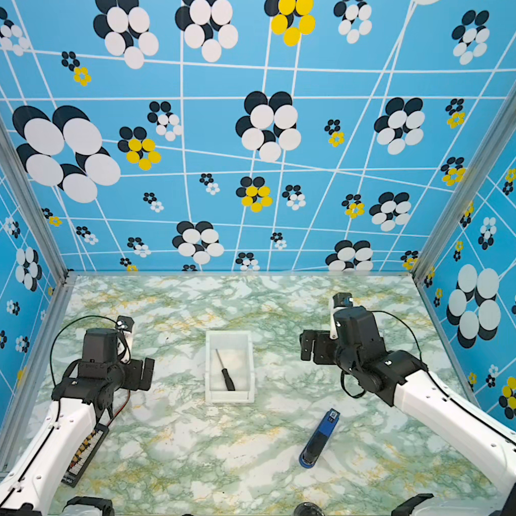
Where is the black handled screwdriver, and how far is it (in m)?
(230, 384), 0.957 m
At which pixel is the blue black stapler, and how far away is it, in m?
(308, 455), 0.817 m
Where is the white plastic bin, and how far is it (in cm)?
(235, 349), 104.0 cm
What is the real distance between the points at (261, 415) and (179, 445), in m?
0.210
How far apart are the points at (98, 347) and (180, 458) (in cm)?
37.2
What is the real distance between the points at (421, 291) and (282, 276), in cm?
46.7
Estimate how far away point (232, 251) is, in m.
1.216
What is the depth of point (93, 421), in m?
0.576
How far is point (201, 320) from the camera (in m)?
1.109
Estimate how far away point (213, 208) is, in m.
1.092
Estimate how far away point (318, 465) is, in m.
0.849
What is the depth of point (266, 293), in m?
1.177
